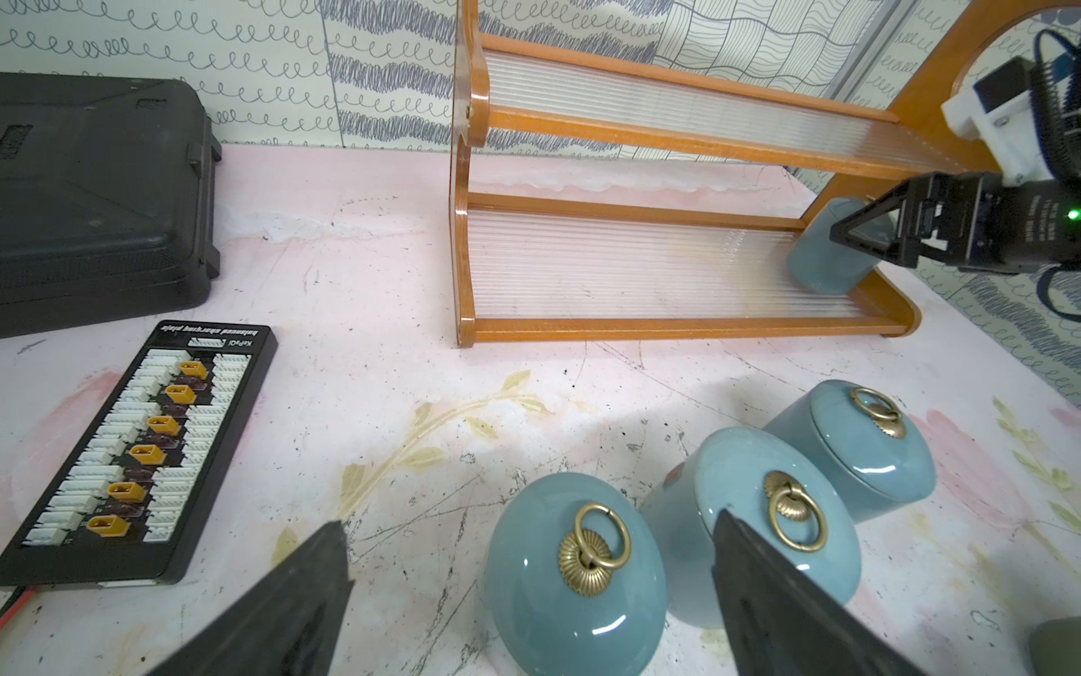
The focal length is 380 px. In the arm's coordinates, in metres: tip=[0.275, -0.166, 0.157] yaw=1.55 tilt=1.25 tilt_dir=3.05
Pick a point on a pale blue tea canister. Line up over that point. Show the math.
Pale blue tea canister: pixel (572, 578)
Spot straight below the gripper: (500, 604)
Offset right in the image: about 0.025 m
Offset up in the image: about 0.006 m
Image right, in the arm's axes = (cos(yaw), sin(yaw)) = (cos(1.55), sin(1.55)) = (0.021, 1.000)
Image up, in the arm's axes = (-sin(yaw), cos(yaw)) = (-1.000, 0.021)
Move = offset right * image right + offset up * image up = 0.025 * (0.021, 1.000) + 0.006 * (-1.000, 0.021) = (-0.005, 0.025) m
New position = tip + move = (0.275, -0.166) + (-0.005, 0.025) = (0.270, -0.141) m
Distance to move = sqrt((-0.005)^2 + 0.025^2) = 0.025 m
Lined up before moving (within 0.02 m)? 0.025 >= 0.02, so no
